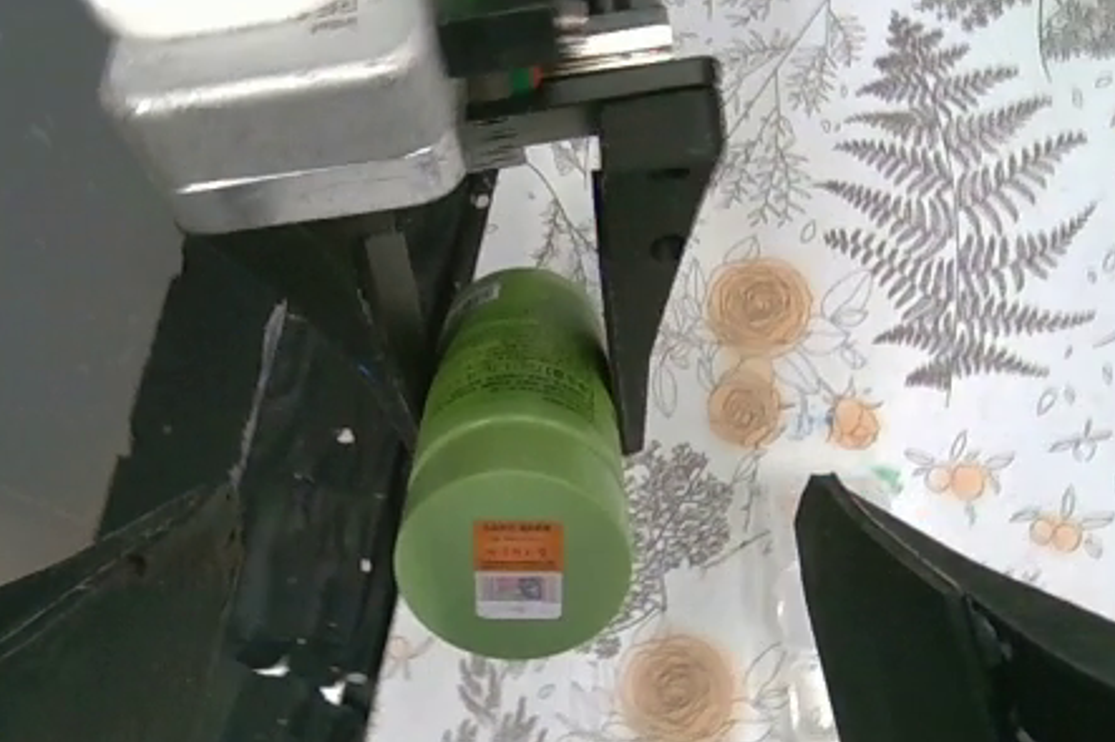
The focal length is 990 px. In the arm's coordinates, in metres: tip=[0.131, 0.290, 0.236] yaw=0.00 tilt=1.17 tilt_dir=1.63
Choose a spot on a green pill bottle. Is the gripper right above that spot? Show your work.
Green pill bottle: at (514, 559)
Where the gripper would land: (563, 551)
Error right in the image ≈ -0.010 m
Error up in the image ≈ -0.001 m
Image right, in the arm's axes = (cos(yaw), sin(yaw)) = (cos(0.00), sin(0.00)) = (1.000, 0.000)
Image up, in the arm's axes = (-sin(yaw), cos(yaw)) = (0.000, 1.000)
Move = error right × image right + error up × image up = -0.010 × (1.000, 0.000) + (-0.001) × (0.000, 1.000) = (-0.010, -0.001) m
New position = tip + move = (0.131, 0.290) + (-0.010, -0.001) = (0.121, 0.289) m
Distance to move = √((-0.010)² + (-0.001)²) = 0.010 m
Lined up (within 0.02 m)? 0.010 < 0.02, so yes
